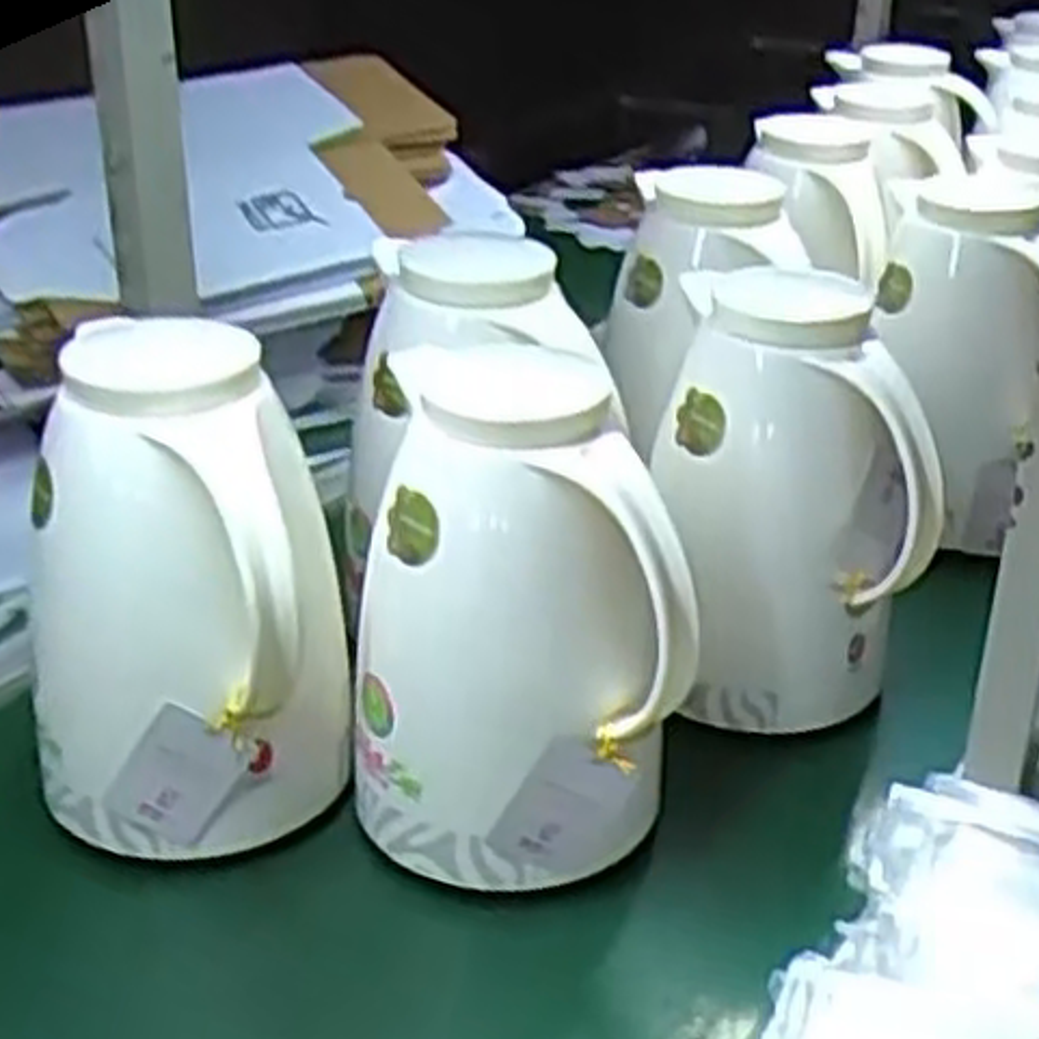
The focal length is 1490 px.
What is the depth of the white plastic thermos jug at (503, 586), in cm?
74.7
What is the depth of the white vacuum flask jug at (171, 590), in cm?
74.1
